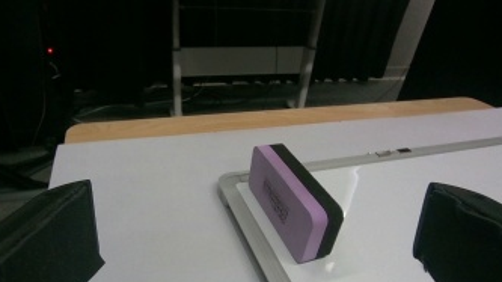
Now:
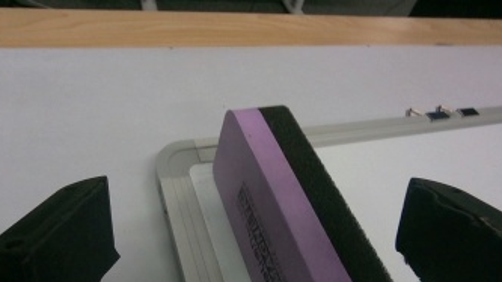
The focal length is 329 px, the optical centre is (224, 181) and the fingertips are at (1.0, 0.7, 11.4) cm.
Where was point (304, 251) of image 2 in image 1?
[293, 189]
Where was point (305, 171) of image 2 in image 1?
[294, 166]
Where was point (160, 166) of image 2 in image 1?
[221, 183]
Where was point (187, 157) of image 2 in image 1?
[234, 179]
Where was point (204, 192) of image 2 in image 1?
[245, 194]
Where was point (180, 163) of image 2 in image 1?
[230, 182]
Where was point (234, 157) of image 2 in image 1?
[259, 167]
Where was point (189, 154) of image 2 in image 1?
[235, 178]
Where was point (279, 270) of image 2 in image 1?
[285, 207]
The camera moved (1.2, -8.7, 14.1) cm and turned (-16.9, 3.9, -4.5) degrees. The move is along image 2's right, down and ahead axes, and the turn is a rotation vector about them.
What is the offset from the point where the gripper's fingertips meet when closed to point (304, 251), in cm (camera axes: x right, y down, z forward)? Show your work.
Match in image 1: (293, 189)
Lens distortion: small
With the camera's turn undone = (293, 189) rotated by (16.9, -3.9, 4.5) degrees = (275, 95)
Shift in y = 95 − 251 = -156 px
Pixels from centre = 95 − 181 = -86 px
Depth = (focal length × move down − pixels from centre × move ahead) / shift = (329 × (-8.7) − (-86) × 14.1) / (-156) = (-2862.3 − (-1212.6)) / (-156) = -1649.7 / (-156) = 10.6 cm
Right of the camera = (x − centre x) × depth / focal length = (304 − 224) × 10.6 / 329 = 2.6 cm
Down from the camera = (y − centre y) × depth / focal length = (251 − 181) × 10.6 / 329 = 2.3 cm
From the fingertips = (right, down, depth) − fingertips = (2.6, 2.3, 10.6) − (1.0, 0.7, 11.4) = (1.6, 1.6, -0.8) cm
Between the fingers? maybe
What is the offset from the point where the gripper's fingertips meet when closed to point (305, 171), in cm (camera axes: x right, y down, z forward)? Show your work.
Match in image 1: (294, 166)
Lens distortion: small
With the camera's turn undone = (294, 166) rotated by (16.9, -3.9, 4.5) degrees = (279, 70)
Shift in y = 70 − 171 = -101 px
Pixels from centre = 70 − 181 = -111 px
Depth = (focal length × move down − pixels from centre × move ahead) / shift = (329 × (-8.7) − (-111) × 14.1) / (-101) = (-2862.3 − (-1565.1)) / (-101) = -1297.2 / (-101) = 12.8 cm
Right of the camera = (x − centre x) × depth / focal length = (305 − 224) × 12.8 / 329 = 3.2 cm
Down from the camera = (y − centre y) × depth / focal length = (171 − 181) × 12.8 / 329 = -0.4 cm
From the fingertips = (right, down, depth) − fingertips = (3.2, -0.4, 12.8) − (1.0, 0.7, 11.4) = (2.2, -1.1, 1.4) cm
Between the fingers? no
